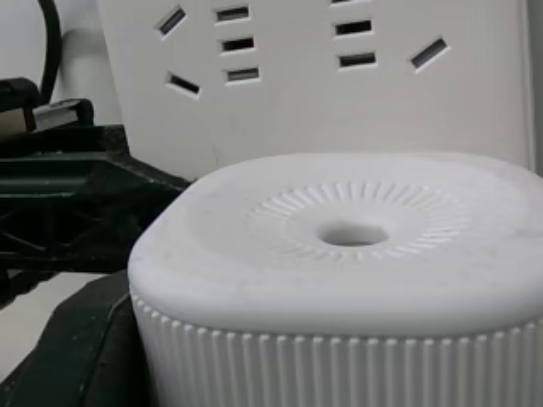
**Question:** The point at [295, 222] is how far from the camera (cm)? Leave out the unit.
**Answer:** 9.1

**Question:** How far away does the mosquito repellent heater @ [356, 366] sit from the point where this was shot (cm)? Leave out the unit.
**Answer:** 6.8

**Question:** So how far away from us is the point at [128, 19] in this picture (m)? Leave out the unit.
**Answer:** 0.141

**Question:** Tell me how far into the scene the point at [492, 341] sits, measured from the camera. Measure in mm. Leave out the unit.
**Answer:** 67

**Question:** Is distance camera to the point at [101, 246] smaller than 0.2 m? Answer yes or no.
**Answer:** yes

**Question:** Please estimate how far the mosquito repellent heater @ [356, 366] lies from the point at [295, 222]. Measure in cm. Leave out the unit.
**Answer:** 2.8

